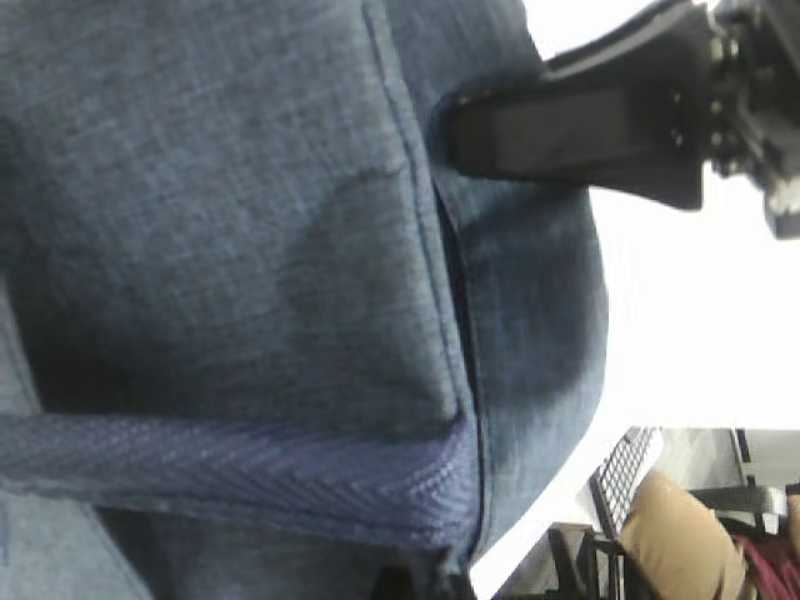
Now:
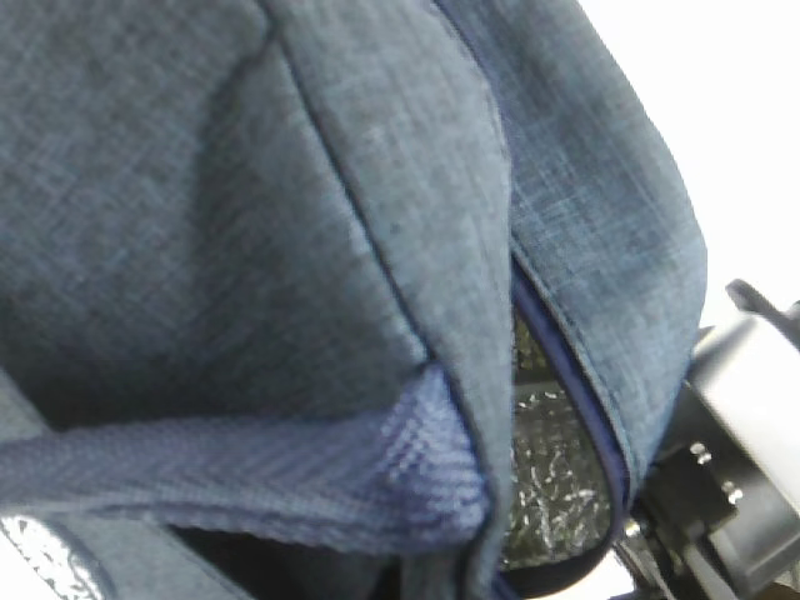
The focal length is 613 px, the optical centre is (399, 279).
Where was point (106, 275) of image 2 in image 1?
[155, 266]
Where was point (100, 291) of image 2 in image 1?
[141, 277]
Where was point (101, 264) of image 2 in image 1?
[155, 255]
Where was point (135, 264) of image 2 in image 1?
[189, 265]
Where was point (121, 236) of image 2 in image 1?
[188, 240]
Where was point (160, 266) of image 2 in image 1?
[212, 274]
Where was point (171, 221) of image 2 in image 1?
[241, 243]
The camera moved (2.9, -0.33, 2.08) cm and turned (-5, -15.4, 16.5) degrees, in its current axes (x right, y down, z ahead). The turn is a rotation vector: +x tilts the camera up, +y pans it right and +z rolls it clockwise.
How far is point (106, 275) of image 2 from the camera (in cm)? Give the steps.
Match in image 1: (155, 266)
Lens distortion: small
With the camera's turn undone = (155, 266) rotated by (5, 15.4, -16.5) degrees = (328, 258)
Disparity in x = 328 − 106 = 222 px
Pixels from centre = 328 − 399 = -71 px
Depth = (focal length × move right − pixels from centre × move ahead) ÷ disparity = (613 × 2.9 − (-71) × 2.08) ÷ 222 = (1777.7 − (-147.68)) ÷ 222 = 1925.38 ÷ 222 = 8.7 cm
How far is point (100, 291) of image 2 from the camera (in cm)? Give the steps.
Match in image 1: (141, 277)
Lens distortion: small
With the camera's turn undone = (141, 277) rotated by (5, 15.4, -16.5) degrees = (319, 272)
Disparity in x = 319 − 100 = 219 px
Pixels from centre = 319 − 399 = -80 px
Depth = (focal length × move right − pixels from centre × move ahead) ÷ disparity = (613 × 2.9 − (-80) × 2.08) ÷ 219 = (1777.7 − (-166.4)) ÷ 219 = 1944.1 ÷ 219 = 8.9 cm
